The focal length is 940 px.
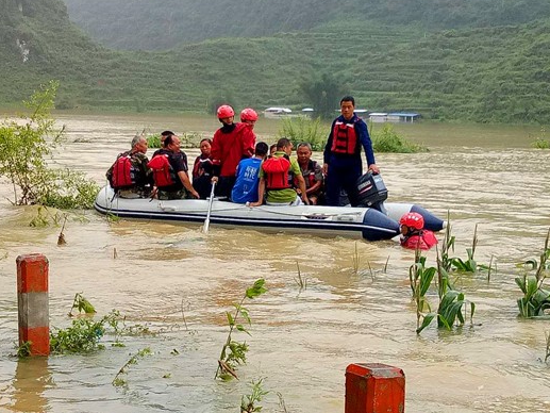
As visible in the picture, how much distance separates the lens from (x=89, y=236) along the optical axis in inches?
386

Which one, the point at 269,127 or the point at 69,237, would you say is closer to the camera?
the point at 69,237

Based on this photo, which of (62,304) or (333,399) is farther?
(62,304)

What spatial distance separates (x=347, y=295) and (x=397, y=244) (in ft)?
8.31

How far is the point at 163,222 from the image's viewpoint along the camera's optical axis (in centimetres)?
1073

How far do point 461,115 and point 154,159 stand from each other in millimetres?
44306

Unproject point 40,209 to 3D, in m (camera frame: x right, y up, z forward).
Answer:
(-2.68, -0.03, 10.83)

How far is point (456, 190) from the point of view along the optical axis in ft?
50.6

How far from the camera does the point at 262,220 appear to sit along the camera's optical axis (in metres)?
10.1

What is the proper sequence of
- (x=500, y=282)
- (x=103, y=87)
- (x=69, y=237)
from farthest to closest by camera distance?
1. (x=103, y=87)
2. (x=69, y=237)
3. (x=500, y=282)

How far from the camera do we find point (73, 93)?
67797mm

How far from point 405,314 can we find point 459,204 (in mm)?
7083

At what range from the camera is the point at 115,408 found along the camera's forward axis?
4.44 meters

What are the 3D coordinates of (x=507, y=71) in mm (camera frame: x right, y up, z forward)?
(13946, 8056, 56464)

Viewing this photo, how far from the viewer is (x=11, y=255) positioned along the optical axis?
854cm

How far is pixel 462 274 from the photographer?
8.07 m

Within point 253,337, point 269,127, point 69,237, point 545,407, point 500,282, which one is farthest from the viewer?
point 269,127

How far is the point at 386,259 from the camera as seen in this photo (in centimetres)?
891

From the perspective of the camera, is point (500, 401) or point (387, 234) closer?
point (500, 401)

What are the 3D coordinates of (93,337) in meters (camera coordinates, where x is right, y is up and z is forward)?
(-1.03, -0.74, 5.35)

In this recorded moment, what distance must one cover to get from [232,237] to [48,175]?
9.72 ft

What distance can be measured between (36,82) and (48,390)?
68.8 metres

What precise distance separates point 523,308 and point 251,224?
4256mm
